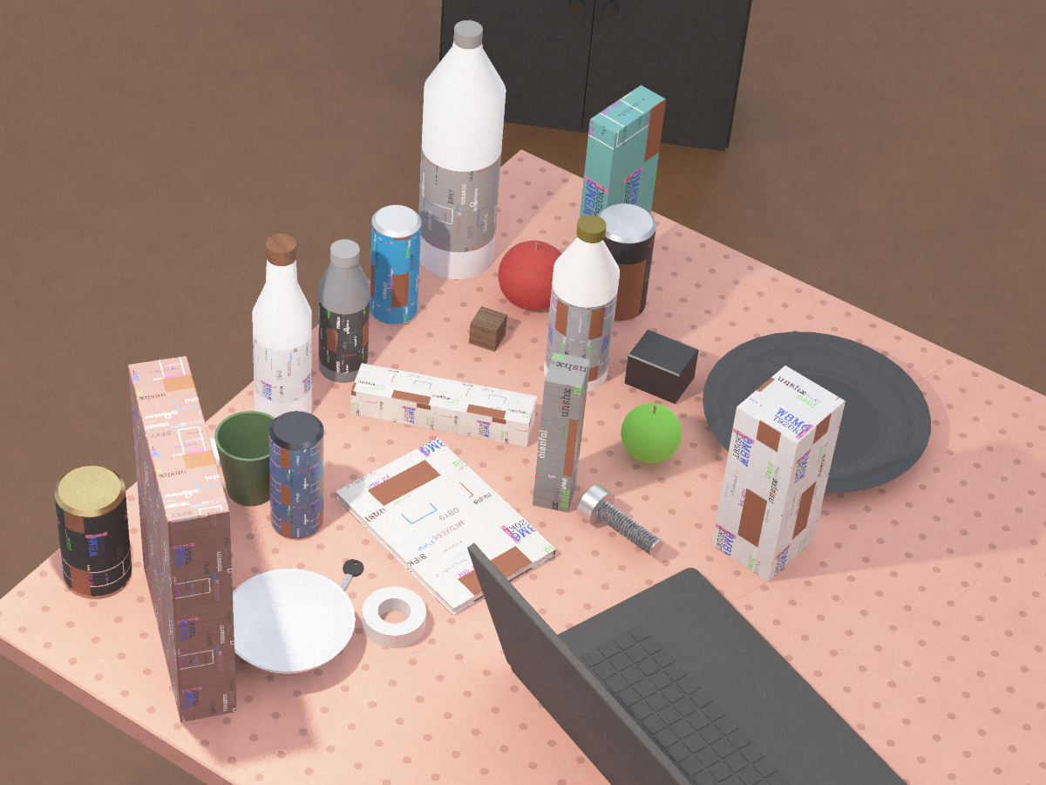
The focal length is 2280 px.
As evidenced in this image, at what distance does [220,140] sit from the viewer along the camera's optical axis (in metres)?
4.08

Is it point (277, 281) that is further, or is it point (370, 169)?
point (370, 169)

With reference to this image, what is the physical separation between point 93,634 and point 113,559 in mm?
74

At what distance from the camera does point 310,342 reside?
91.76 inches

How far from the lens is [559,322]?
2398 millimetres

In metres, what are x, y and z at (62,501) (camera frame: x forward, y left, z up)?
(2.128, 0.431, -0.102)

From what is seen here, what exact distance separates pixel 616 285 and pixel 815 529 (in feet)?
1.07

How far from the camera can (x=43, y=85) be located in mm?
4159

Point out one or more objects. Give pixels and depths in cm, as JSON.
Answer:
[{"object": "can", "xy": [630, 255], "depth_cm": 246.9}]

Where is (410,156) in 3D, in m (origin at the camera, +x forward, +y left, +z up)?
(4.080, 0.201, 0.422)

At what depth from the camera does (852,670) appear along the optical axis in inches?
86.68

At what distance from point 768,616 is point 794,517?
101mm

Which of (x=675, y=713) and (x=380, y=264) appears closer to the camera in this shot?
(x=675, y=713)

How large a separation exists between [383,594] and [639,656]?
0.836 ft

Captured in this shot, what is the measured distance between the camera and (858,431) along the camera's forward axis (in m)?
2.43

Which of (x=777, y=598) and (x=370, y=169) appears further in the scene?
(x=370, y=169)

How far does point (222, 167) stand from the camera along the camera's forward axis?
4024mm

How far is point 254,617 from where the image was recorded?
219.0 cm
